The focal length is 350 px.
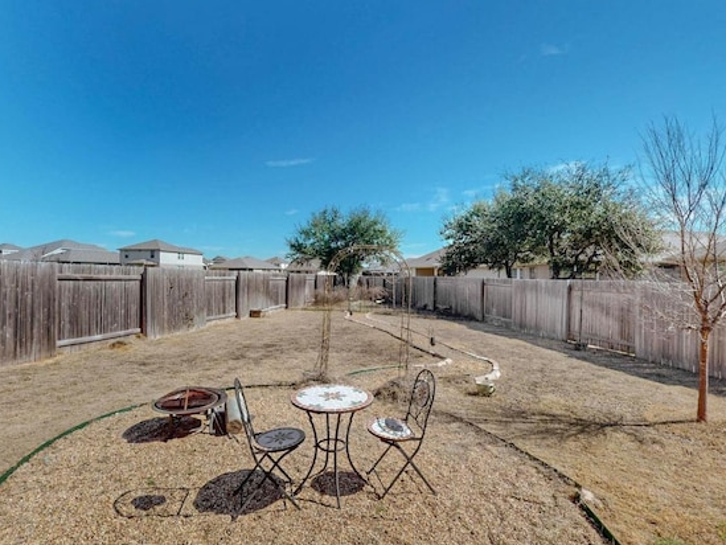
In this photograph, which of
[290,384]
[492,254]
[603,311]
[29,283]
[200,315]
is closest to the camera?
[290,384]

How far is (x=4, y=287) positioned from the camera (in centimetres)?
639

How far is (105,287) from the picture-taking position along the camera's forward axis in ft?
27.7

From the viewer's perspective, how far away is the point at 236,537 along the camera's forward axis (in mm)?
2244

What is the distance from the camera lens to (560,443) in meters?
3.78

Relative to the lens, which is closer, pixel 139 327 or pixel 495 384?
pixel 495 384

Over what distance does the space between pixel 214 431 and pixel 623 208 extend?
14814 mm

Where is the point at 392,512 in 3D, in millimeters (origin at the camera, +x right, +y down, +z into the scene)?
(207, 1726, 2555)

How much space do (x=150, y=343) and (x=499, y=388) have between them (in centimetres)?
841

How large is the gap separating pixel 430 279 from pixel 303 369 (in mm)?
13028

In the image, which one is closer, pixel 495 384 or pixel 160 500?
pixel 160 500

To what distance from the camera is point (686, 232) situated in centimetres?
423

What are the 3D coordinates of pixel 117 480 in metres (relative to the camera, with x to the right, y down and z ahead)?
(-2.02, 1.71, 2.89)

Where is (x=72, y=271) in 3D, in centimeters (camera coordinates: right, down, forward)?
(-654, -1, 786)

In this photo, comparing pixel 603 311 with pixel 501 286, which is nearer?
pixel 603 311

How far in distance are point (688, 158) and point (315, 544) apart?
5388mm

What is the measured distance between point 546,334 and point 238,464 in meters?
9.77

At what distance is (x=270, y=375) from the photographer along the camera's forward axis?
6264 millimetres

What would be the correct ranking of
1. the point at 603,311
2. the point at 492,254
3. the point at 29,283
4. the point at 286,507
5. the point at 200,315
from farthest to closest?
1. the point at 492,254
2. the point at 200,315
3. the point at 603,311
4. the point at 29,283
5. the point at 286,507

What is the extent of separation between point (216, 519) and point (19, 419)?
3.67 m

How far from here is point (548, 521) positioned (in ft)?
8.08

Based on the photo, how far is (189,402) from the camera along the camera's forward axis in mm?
4011

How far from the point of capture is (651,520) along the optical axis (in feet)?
8.30
